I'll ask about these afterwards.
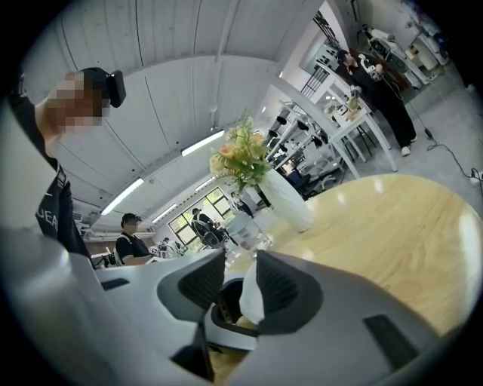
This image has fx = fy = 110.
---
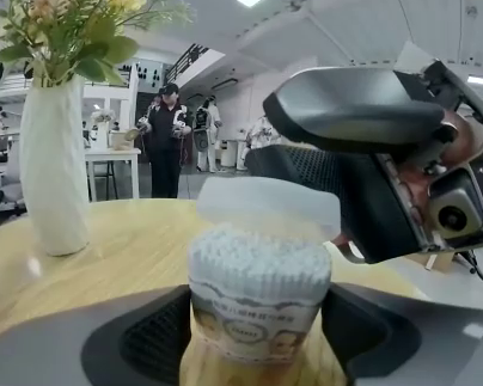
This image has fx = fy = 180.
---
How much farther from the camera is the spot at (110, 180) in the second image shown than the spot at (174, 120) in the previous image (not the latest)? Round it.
0.5 m.
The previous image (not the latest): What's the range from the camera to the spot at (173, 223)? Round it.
Approx. 4.1 m.
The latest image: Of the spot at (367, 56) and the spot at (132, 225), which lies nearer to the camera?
The spot at (132, 225).
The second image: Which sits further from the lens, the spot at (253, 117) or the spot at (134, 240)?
The spot at (253, 117).
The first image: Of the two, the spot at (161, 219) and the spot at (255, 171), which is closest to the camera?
The spot at (255, 171).
